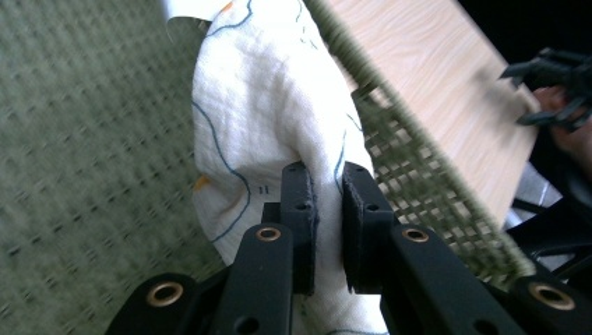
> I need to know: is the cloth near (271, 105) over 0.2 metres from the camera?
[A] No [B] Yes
[A]
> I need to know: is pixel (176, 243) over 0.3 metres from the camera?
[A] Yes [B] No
[B]
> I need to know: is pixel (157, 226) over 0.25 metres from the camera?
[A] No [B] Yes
[A]
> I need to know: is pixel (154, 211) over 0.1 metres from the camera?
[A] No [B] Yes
[B]
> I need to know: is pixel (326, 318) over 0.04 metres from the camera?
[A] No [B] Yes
[B]
